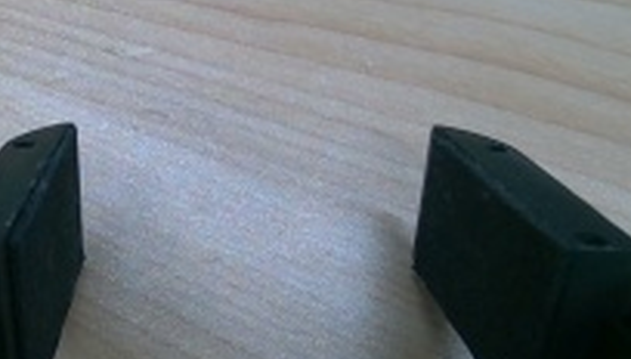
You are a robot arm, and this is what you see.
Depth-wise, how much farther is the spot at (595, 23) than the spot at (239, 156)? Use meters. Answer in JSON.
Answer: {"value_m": 0.026}
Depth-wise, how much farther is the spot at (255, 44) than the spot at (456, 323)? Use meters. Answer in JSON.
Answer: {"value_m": 0.041}
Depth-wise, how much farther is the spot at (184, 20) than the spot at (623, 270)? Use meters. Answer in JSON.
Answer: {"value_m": 0.058}
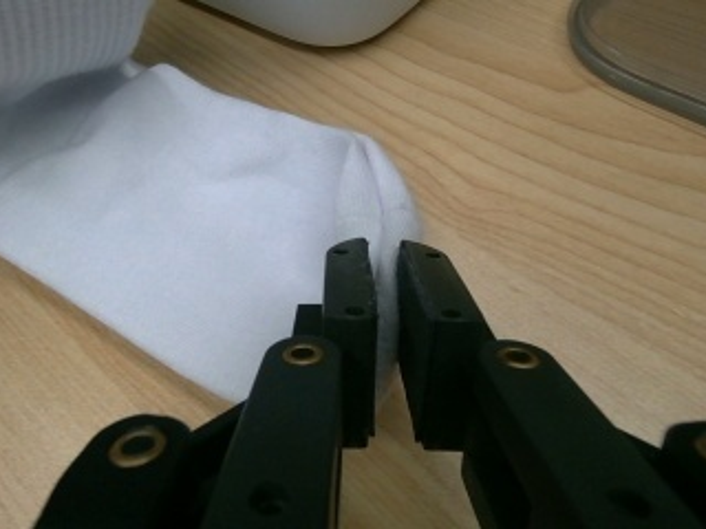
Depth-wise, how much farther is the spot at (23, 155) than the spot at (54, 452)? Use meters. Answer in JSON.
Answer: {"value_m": 0.043}
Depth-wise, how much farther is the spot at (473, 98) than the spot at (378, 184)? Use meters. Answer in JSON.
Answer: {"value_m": 0.034}
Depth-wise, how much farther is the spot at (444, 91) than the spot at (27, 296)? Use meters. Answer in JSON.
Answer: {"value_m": 0.037}
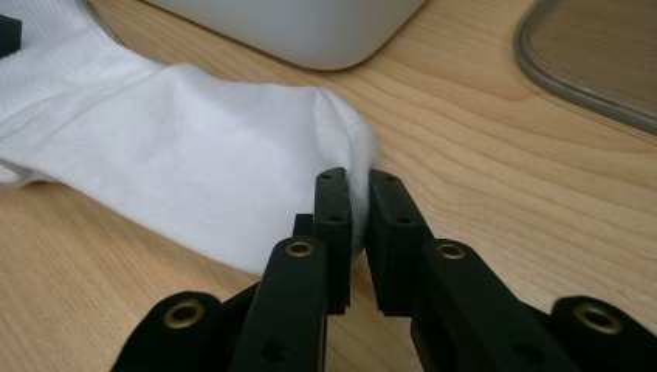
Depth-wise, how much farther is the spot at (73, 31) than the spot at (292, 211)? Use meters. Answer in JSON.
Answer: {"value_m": 0.079}
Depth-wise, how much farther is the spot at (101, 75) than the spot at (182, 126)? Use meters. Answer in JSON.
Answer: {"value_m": 0.030}
